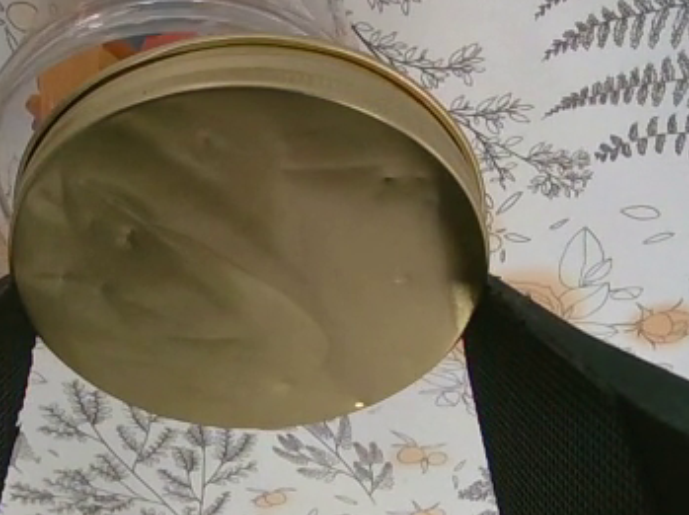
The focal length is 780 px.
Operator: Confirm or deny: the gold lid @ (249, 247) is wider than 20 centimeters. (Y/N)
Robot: N
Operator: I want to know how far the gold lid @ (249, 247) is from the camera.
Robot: 12.6 centimeters
